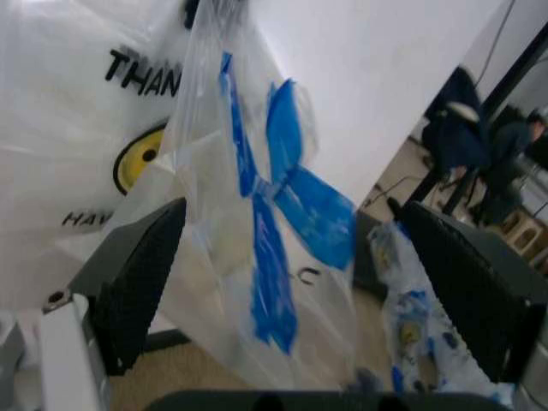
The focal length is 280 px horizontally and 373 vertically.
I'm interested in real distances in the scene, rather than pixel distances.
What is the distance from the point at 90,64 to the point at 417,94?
0.546m

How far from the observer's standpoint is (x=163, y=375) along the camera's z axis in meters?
0.606

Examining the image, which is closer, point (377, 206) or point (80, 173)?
point (80, 173)

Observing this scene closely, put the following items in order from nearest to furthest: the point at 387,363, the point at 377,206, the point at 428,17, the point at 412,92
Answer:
the point at 428,17
the point at 412,92
the point at 387,363
the point at 377,206

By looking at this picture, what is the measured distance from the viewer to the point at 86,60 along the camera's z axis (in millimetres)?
240

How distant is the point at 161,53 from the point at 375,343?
103.0 centimetres

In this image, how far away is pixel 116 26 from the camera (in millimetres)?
239

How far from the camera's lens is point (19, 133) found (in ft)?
0.800

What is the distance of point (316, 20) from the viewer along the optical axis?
0.350m

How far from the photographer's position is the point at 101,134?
0.277m

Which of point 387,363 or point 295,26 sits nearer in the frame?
point 295,26

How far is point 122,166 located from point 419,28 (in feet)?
1.525

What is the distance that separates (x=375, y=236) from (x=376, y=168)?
67.0 cm

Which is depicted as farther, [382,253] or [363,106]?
[382,253]

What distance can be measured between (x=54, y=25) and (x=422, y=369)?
3.744 ft

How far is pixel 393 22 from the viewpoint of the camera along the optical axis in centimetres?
41.3

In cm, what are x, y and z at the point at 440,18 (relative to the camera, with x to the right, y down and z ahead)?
(27.7, -23.4, 45.5)

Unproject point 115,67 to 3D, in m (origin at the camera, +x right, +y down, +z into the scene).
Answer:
(-0.144, -0.097, 0.253)

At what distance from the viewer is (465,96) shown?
0.974 meters

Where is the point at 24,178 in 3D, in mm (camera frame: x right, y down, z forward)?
(-239, -21, 265)

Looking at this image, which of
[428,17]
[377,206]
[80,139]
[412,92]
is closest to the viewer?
[80,139]

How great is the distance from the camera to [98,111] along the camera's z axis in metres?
0.264

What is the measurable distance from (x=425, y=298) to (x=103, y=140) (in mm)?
1170
